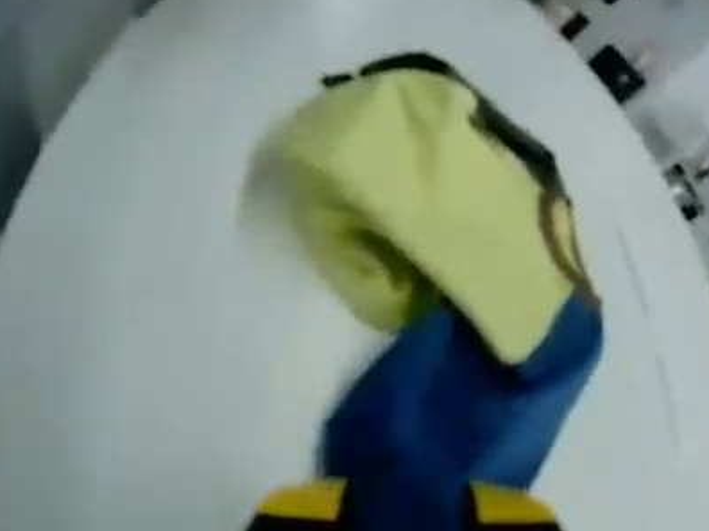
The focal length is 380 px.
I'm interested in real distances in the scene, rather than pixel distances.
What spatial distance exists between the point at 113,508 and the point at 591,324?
338 mm

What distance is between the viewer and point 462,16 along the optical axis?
0.579m

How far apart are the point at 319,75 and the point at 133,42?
0.160 meters

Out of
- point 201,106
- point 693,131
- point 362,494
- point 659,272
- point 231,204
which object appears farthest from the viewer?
point 693,131

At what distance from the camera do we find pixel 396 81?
8.18 inches

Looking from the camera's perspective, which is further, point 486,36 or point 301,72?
point 486,36

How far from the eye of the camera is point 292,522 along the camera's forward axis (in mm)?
77

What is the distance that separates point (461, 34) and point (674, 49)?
251.9cm

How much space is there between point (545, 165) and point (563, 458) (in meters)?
0.295

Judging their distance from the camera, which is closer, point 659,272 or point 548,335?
point 548,335

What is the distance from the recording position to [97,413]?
0.118 meters

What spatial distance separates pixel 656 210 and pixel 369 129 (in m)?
0.740

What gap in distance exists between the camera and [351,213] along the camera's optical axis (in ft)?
0.630

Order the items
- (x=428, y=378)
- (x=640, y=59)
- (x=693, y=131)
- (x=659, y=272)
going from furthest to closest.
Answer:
(x=640, y=59), (x=693, y=131), (x=659, y=272), (x=428, y=378)

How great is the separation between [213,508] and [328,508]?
6.9cm

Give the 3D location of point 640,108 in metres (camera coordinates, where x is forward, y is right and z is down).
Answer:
(1.924, 1.945, -1.205)

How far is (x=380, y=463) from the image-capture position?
0.449 feet

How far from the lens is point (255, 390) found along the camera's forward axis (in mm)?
152

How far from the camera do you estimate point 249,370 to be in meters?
0.155

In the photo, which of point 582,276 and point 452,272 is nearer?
point 452,272

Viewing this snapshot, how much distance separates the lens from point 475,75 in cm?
42.4

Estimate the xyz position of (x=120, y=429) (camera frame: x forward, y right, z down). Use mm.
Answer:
(120, -97, 62)

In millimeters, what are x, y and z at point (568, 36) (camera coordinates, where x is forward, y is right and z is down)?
(2417, 1731, -2061)
